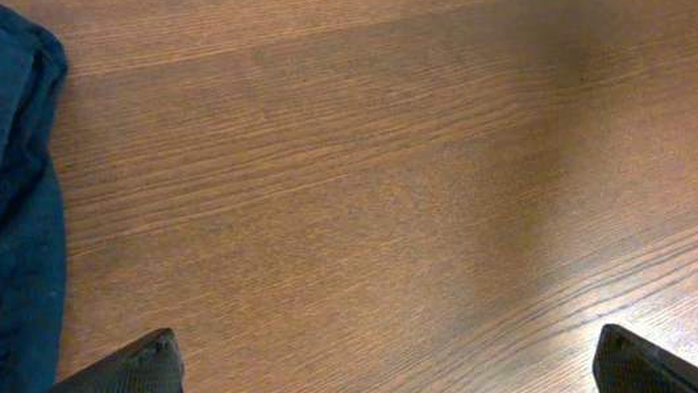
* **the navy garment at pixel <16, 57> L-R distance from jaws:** 19 centimetres left.
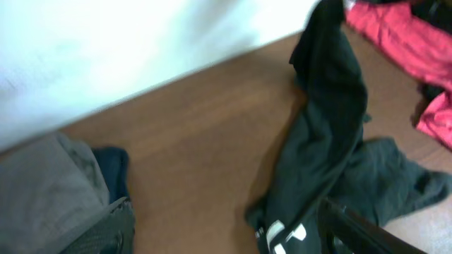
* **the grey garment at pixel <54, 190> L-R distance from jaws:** 25 centimetres left.
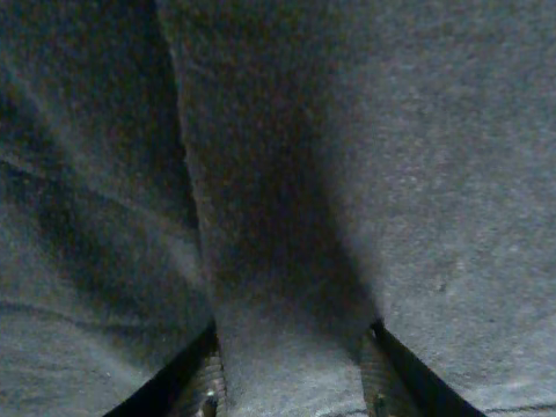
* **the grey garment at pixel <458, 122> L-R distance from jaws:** 3 centimetres right.
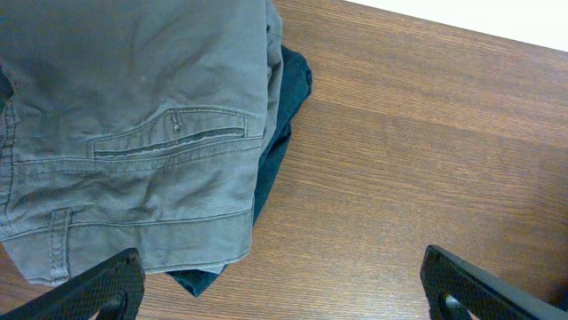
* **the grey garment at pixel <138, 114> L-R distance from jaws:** 12 centimetres left.
